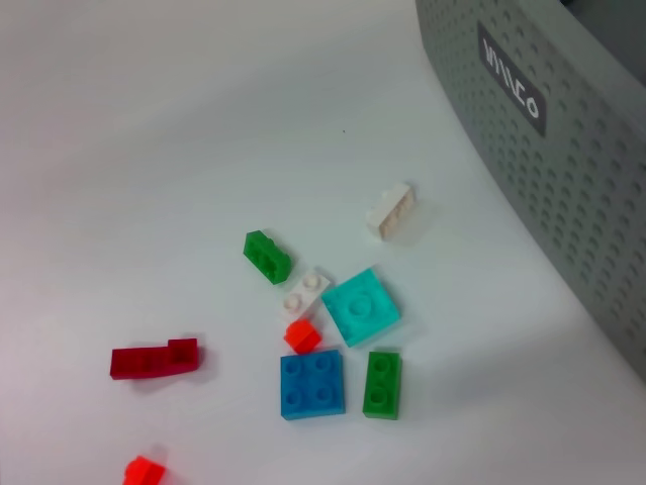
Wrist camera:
camera range to the spot at pixel 350,371 - 31.8 cm
camera range to the spot at pixel 569,74 - 20.4 cm
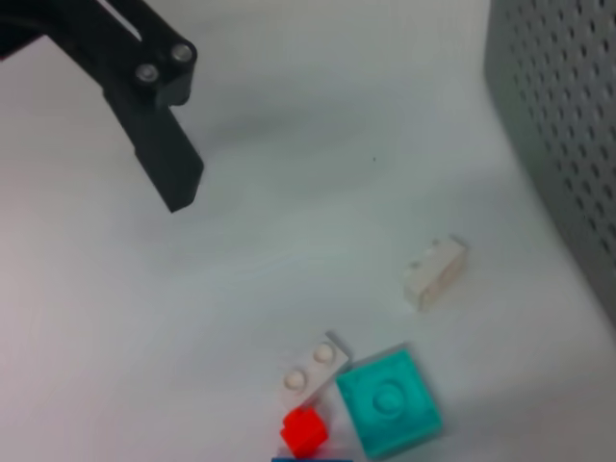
camera range to the spot at pixel 397,290 - 26.4 cm
camera range to the spot at pixel 386,399 - 22.9 cm
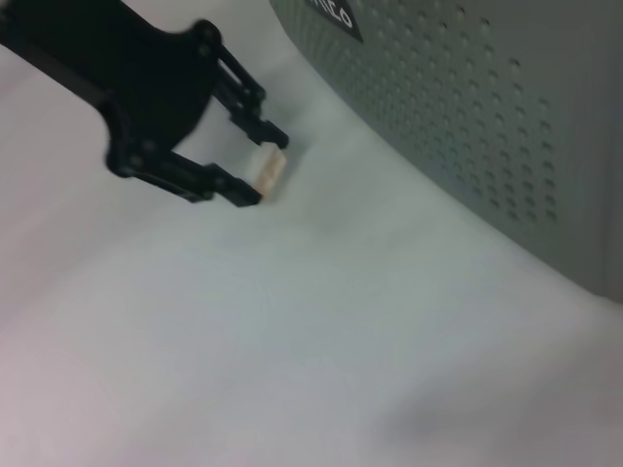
camera range to the spot at pixel 582,435 - 23.6 cm
camera range to the spot at pixel 297,65 - 41.2 cm
